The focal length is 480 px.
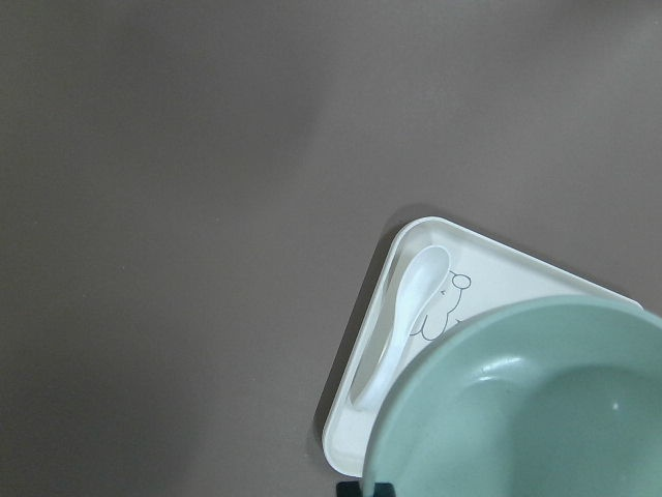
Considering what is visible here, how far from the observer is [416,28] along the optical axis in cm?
36.4

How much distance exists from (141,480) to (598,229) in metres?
0.45

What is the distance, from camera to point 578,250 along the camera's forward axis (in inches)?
17.79

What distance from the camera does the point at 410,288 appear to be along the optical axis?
379 mm

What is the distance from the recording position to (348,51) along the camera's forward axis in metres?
0.35

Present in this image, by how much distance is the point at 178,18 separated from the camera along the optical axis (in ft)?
1.01

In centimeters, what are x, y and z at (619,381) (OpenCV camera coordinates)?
(11.7, 5.3, 19.5)

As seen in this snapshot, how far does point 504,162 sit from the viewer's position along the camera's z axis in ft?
1.34

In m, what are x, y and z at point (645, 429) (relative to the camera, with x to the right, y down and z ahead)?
(0.128, 0.072, 0.195)

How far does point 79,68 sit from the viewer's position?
29.3 cm

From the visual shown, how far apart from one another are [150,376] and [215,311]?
0.205 ft

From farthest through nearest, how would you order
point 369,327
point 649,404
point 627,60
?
point 627,60, point 369,327, point 649,404

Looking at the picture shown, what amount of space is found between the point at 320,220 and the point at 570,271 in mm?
255

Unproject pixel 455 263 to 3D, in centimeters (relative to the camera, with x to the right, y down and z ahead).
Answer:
(10.5, 1.0, 40.5)

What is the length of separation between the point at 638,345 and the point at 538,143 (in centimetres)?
27.1

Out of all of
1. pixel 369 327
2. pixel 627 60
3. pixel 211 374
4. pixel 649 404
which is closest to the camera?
pixel 649 404

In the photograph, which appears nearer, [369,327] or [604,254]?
[369,327]

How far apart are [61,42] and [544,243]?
0.40 meters

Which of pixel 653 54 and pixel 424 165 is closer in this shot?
pixel 424 165

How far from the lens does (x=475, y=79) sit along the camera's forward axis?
0.39 metres

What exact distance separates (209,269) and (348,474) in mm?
203

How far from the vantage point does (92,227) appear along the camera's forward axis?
1.011 ft

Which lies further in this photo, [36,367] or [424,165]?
[424,165]
